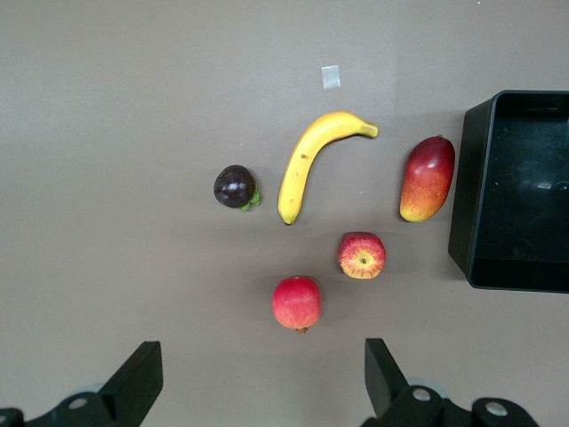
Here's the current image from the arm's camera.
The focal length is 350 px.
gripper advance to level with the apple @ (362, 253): 0.308 m
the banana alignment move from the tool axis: Right: 0.077 m, then up: 0.161 m
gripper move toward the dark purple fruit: Left: 0.062 m, then up: 0.077 m, then forward: 0.325 m
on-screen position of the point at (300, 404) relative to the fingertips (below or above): Below
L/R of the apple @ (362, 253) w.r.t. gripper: Right
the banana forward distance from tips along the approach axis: 0.322 m
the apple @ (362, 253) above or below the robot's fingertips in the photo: Above
